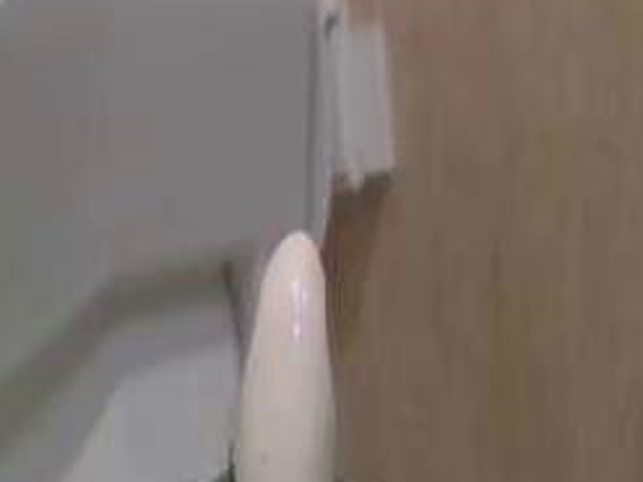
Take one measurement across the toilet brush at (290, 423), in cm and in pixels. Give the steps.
Real span ≈ 2.0 cm
Edges: (240, 423), (334, 423)
Span in pixels = 334 - 240 = 94 px
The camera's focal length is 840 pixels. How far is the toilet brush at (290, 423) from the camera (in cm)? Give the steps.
Depth = focal length * real span / span in pixels = 840 * 2.0 / 94 = 17.9 cm
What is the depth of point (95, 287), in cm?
26.1
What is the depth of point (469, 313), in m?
0.622
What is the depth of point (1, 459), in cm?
26.2
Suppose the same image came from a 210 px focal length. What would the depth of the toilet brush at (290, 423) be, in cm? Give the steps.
Depth = focal length * real span / span in pixels = 210 * 2.0 / 94 = 4.5 cm
